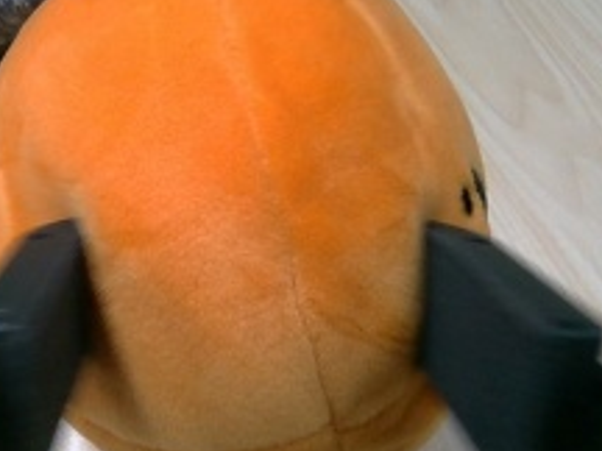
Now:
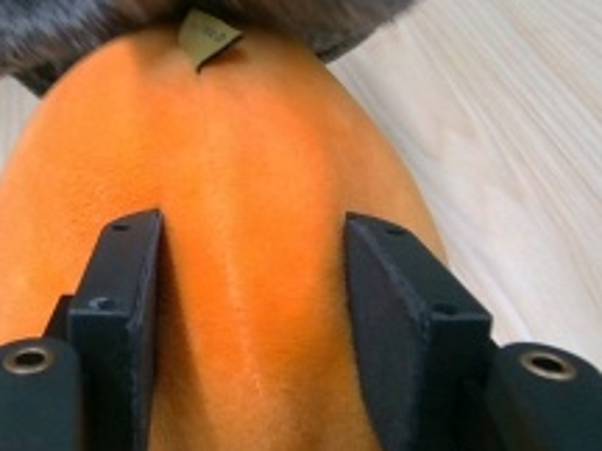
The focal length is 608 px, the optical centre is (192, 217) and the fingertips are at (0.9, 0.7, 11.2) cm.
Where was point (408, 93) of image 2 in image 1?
[483, 52]
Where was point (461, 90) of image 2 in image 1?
[545, 48]
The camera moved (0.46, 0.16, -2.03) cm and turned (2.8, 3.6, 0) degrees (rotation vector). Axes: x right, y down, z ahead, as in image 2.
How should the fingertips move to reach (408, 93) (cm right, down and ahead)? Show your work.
Same point in image 1: (483, 52)
Lens distortion: small
Without the rotation = (483, 52) rotated by (-2.8, -3.6, 0) degrees = (434, 88)
Parallax in x = 434 - 408 = 26 px
Pixels from centre = 434 - 192 = 242 px
Depth = (focal length * move right - pixels from centre * move ahead) / parallax = (608 * 0.46 - 242 * (-2.03)) / 26 = (279.68 - (-491.26)) / 26 = 770.94 / 26 = 29.7 cm
Right of the camera = (x - centre x) * depth / focal length = (408 - 192) * 29.7 / 608 = 10.6 cm
Down from the camera = (y - centre y) * depth / focal length = (93 - 217) * 29.7 / 608 = -6.1 cm
Offset = (right, down, depth) - fingertips = (10.6, -6.1, 29.7) - (0.9, 0.7, 11.2) = (9.7, -6.8, 18.5) cm
Is that point where the fingertips would close? no
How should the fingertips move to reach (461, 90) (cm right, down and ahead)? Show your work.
Same point in image 1: (545, 48)
Lens distortion: small
Without the rotation = (545, 48) rotated by (-2.8, -3.6, 0) degrees = (492, 85)
Parallax in x = 492 - 461 = 31 px
Pixels from centre = 492 - 192 = 300 px
Depth = (focal length * move right - pixels from centre * move ahead) / parallax = (608 * 0.46 - 300 * (-2.03)) / 31 = (279.68 - (-609)) / 31 = 888.68 / 31 = 28.7 cm
Right of the camera = (x - centre x) * depth / focal length = (461 - 192) * 28.7 / 608 = 12.7 cm
Down from the camera = (y - centre y) * depth / focal length = (90 - 217) * 28.7 / 608 = -6.0 cm
Offset = (right, down, depth) - fingertips = (12.7, -6.0, 28.7) - (0.9, 0.7, 11.2) = (11.8, -6.7, 17.5) cm
Is that point where the fingertips would close? no
